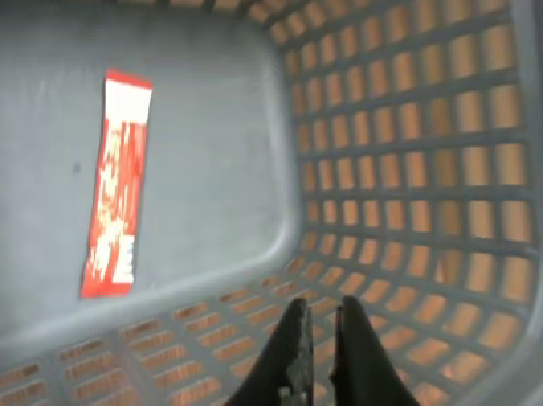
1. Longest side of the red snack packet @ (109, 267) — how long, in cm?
It's about 16.0 centimeters long.
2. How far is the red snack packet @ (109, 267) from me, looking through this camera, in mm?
It's 303 millimeters away.
